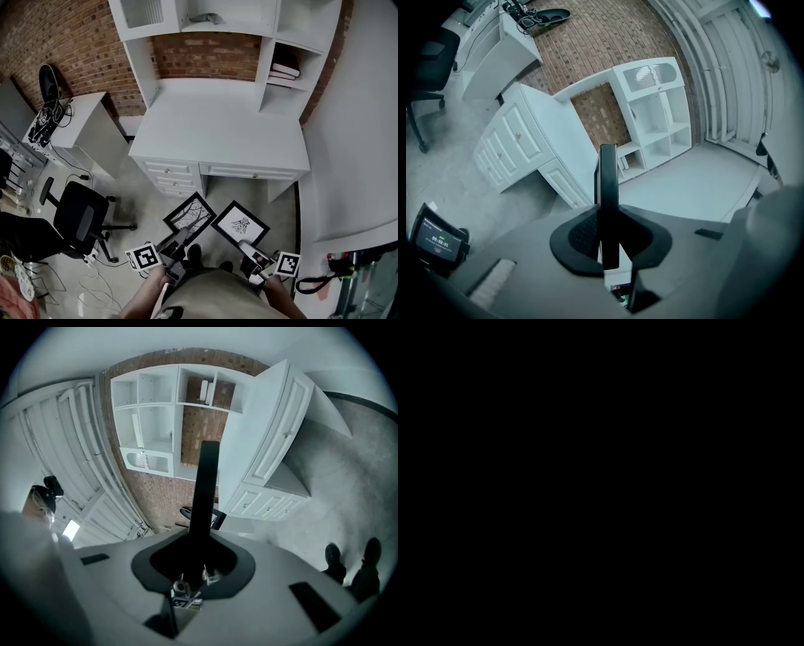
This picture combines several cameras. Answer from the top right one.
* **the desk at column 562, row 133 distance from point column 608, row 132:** 638 mm
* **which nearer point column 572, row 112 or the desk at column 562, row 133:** the desk at column 562, row 133
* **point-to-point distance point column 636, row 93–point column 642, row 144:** 456 mm
